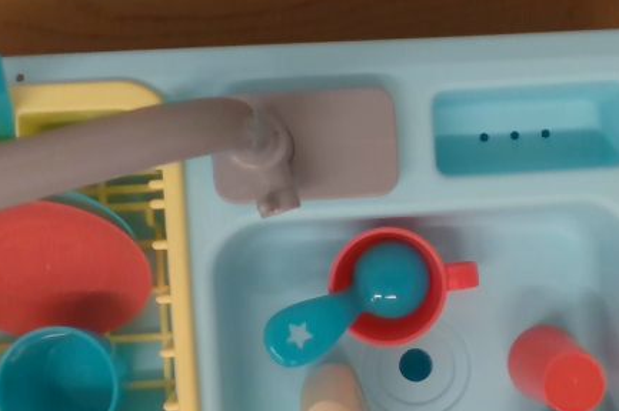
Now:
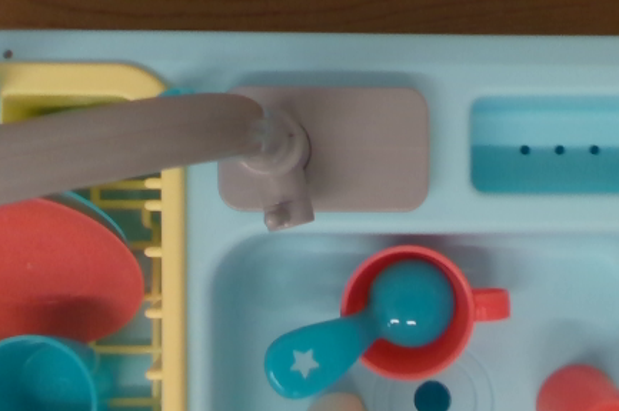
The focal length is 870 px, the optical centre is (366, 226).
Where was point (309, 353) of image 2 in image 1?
[303, 326]
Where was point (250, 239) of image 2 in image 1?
[246, 228]
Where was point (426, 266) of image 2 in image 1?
[402, 245]
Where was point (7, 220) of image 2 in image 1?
[29, 225]
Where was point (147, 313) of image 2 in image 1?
[158, 299]
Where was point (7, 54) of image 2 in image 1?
[19, 78]
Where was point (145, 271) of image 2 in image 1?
[152, 265]
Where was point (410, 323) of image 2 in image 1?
[391, 297]
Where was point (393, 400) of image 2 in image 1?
[381, 368]
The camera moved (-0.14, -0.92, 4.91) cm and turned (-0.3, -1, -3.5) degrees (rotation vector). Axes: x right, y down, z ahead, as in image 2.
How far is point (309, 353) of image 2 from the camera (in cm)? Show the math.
In image 1: (303, 326)
Lens distortion: small
With the camera's turn undone = (303, 326) rotated by (0.3, 1, 3.5) degrees = (312, 318)
Parallax in y = 318 - 353 = -35 px
Pixels from centre = 318 - 226 = 92 px
Depth = (focal length * move down - pixels from centre * move ahead) / parallax = (870 * (-0.92) - 92 * 4.91) / (-35) = (-800.4 - 451.72) / (-35) = -1252.12 / (-35) = 35.8 cm
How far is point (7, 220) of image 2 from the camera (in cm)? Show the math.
In image 1: (29, 225)
Lens distortion: small
With the camera's turn undone = (29, 225) rotated by (0.3, 1, 3.5) degrees = (47, 200)
Parallax in x = 47 - 7 = 40 px
Pixels from centre = 47 - 366 = -319 px
Depth = (focal length * move right - pixels from centre * move ahead) / parallax = (870 * (-0.14) - (-319) * 4.91) / 40 = (-121.8 - (-1566.29)) / 40 = 1444.49 / 40 = 36.1 cm
